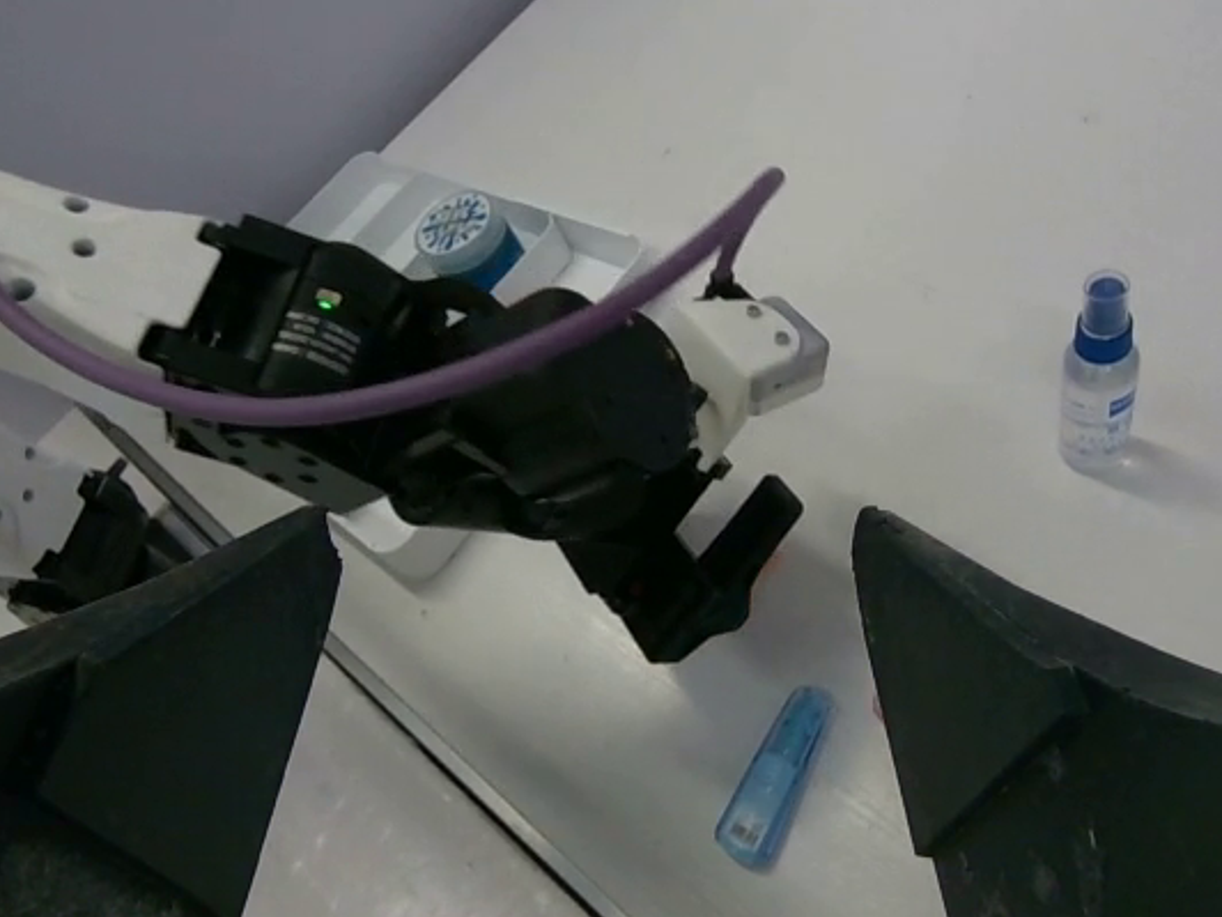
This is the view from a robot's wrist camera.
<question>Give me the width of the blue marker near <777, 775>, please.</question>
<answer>2.7 centimeters</answer>
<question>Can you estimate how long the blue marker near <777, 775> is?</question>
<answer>8.7 centimeters</answer>
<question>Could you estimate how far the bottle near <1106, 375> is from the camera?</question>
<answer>39.1 centimeters</answer>
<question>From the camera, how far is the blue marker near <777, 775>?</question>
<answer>41.5 centimeters</answer>
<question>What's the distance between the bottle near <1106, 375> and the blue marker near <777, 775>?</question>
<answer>23.2 centimeters</answer>
